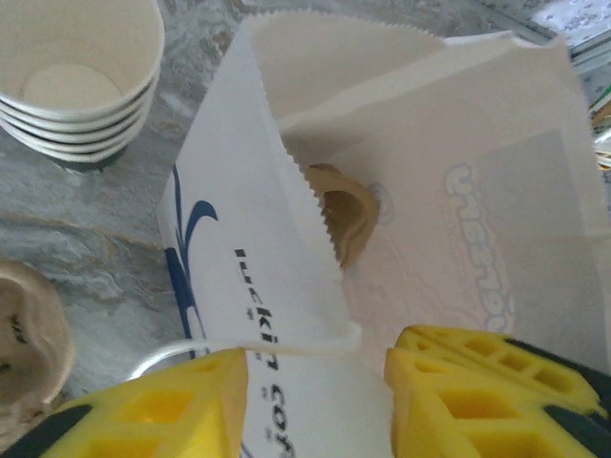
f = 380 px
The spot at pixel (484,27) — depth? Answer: About 583 millimetres
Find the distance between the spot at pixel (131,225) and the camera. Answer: About 329 millimetres
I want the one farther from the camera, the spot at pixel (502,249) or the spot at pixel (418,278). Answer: The spot at pixel (418,278)
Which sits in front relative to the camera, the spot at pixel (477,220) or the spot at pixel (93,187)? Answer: The spot at pixel (477,220)
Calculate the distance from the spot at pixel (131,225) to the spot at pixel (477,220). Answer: About 281 millimetres
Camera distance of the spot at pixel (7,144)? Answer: About 293 millimetres
